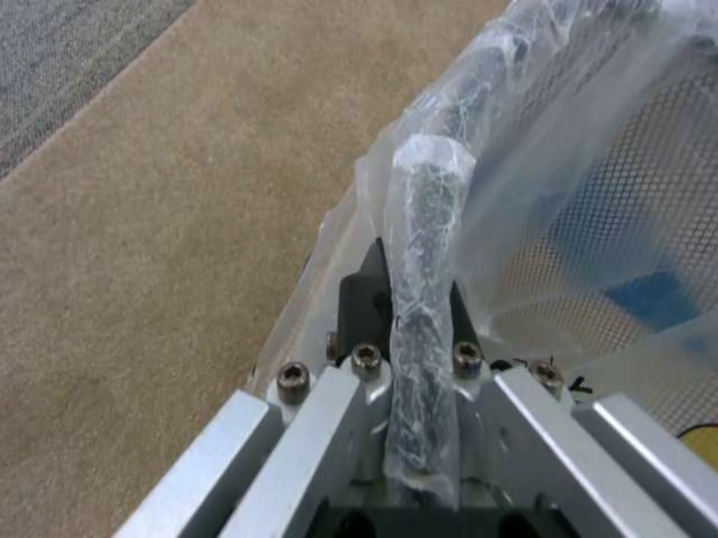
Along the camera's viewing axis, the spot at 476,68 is 109 millimetres out.
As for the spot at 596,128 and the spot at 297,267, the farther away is the spot at 297,267.
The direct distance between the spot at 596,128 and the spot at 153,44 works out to 545 millimetres.
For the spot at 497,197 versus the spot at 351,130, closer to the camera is the spot at 497,197.
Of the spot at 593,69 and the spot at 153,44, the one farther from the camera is the spot at 153,44.
